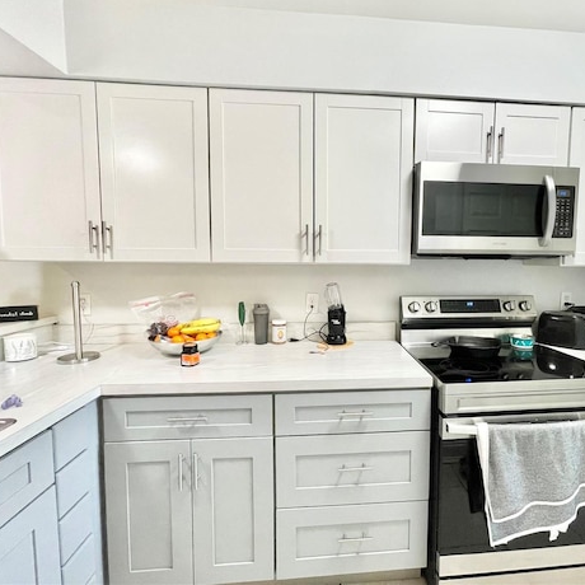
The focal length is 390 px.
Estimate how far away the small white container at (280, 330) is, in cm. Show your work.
Edges: (279, 319), (279, 344)
True span ≈ 12.6 cm
Span in the image = 344 - 319 = 25 px
Depth = focal length * true span / span in the image = 390 * 12.6 / 25 = 196.6 cm
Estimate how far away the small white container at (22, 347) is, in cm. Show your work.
Edges: (2, 347), (38, 347)
True span ≈ 15.2 cm
Span in the image = 38 - 2 = 36 px
Depth = focal length * true span / span in the image = 390 * 15.2 / 36 = 164.7 cm
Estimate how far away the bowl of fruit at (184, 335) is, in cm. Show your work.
Edges: (148, 339), (222, 330)
True span ≈ 33.7 cm
Span in the image = sqrt((222 - 148)^2 + (339 - 330)^2) = 75 px
Depth = focal length * true span / span in the image = 390 * 33.7 / 75 = 175.2 cm
